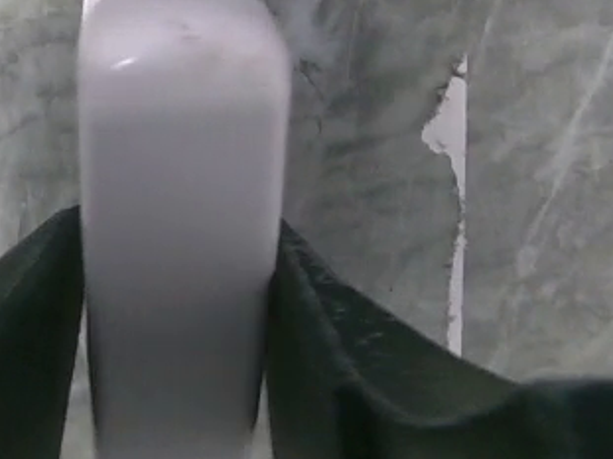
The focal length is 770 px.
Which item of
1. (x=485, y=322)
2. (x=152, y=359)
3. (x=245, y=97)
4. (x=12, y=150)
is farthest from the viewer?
(x=485, y=322)

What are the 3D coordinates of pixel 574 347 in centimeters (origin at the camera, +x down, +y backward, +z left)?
(2.7, -19.7, -6.3)

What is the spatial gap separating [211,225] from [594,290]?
0.380 ft

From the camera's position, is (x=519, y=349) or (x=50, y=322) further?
(x=519, y=349)

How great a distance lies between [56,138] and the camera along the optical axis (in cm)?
14.7

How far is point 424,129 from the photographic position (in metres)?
0.17

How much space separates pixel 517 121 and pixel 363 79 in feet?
0.12

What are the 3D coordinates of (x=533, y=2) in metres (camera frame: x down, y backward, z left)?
(-0.046, -0.160, -0.046)

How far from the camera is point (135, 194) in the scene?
104mm

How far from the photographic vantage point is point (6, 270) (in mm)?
107

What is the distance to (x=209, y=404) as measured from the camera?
0.417 feet

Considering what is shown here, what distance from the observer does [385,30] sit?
6.10 inches

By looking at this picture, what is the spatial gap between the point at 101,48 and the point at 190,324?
45mm

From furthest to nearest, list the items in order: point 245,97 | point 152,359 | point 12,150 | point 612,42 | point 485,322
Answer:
point 485,322 > point 612,42 > point 12,150 > point 152,359 > point 245,97

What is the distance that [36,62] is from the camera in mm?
140

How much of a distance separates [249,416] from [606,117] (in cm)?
10.2

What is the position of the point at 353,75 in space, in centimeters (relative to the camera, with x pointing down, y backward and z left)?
(-3.1, -15.7, -1.0)

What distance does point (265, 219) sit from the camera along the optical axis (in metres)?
0.11

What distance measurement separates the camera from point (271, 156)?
4.14 inches

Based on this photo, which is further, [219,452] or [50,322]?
[219,452]

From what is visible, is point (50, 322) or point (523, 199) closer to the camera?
point (50, 322)

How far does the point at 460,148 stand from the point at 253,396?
0.239 feet

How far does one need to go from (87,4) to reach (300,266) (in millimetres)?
63
